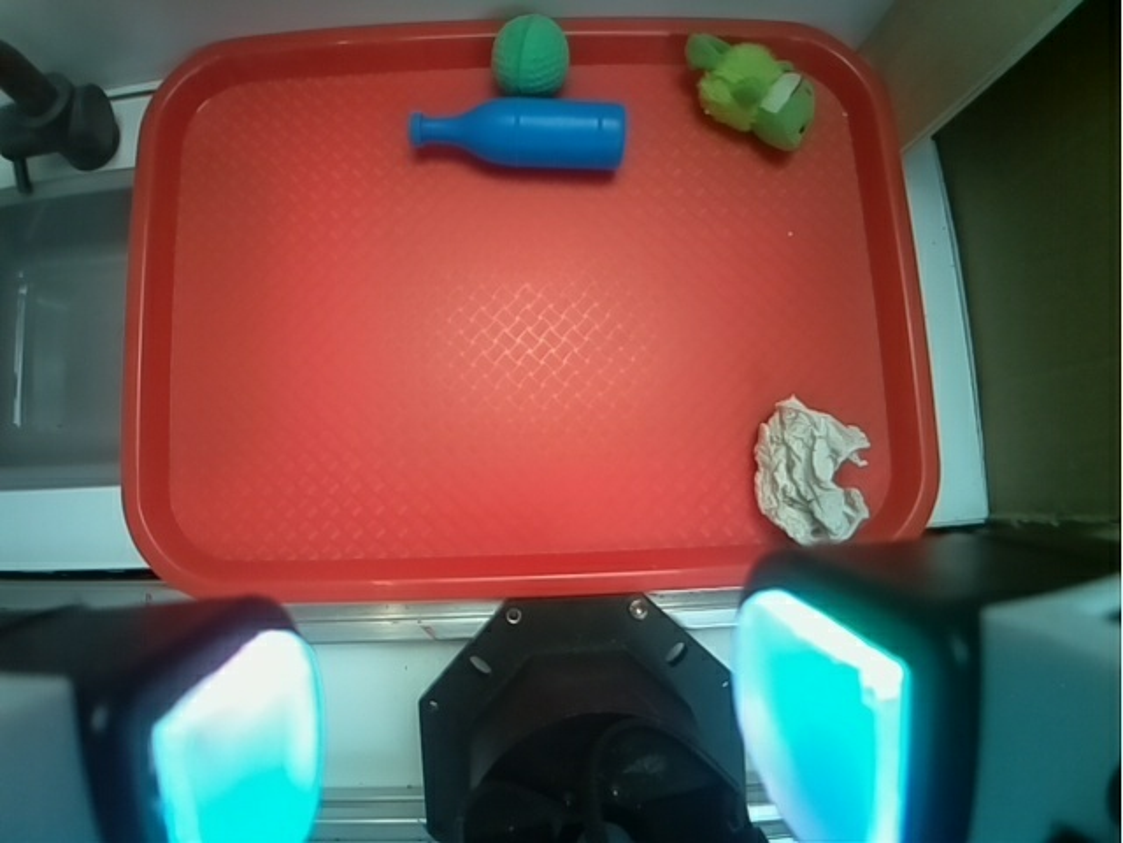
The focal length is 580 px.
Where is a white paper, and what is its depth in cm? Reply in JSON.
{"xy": [804, 443], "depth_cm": 30.0}
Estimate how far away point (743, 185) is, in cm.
32.2
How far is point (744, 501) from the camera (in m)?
0.306
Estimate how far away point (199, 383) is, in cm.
30.8
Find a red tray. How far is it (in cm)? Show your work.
Pixel: (439, 376)
Edge pixels: (129, 324), (916, 292)
Size in the image = √((916 - 129)² + (324 - 292)²) = 788 px
True size ≈ 42.3 cm
Depth = focal length × true size / size in the image = 580 × 42.3 / 788 = 31.1 cm
